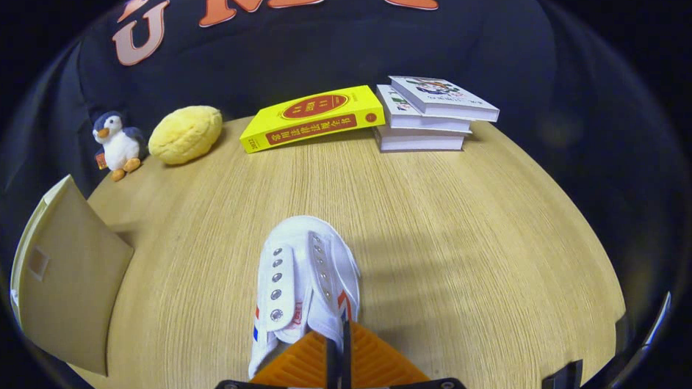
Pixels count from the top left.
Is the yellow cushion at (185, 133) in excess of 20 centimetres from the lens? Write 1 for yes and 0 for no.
1

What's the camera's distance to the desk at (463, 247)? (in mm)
227 millimetres

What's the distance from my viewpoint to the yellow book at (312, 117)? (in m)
0.381 metres

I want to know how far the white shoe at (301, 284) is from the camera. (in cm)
13.8 centimetres

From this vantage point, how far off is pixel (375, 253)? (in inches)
9.1 inches

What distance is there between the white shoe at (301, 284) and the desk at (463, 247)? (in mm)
176 millimetres

